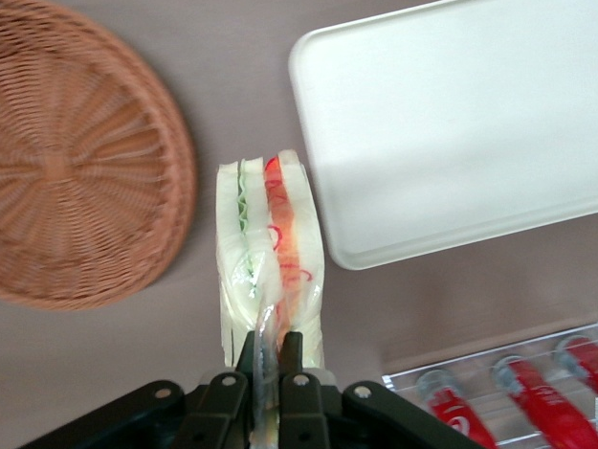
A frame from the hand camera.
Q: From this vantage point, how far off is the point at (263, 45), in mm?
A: Somewhere near 382 mm.
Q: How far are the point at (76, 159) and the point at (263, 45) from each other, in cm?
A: Roughly 22.8 cm in a straight line.
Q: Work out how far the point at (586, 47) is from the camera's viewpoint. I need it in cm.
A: Estimated at 39.8 cm.
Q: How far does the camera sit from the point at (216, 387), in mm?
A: 112 mm from the camera.
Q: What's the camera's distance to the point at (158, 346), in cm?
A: The camera is 47.4 cm from the point at (158, 346).
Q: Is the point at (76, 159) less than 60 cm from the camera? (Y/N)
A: Y.
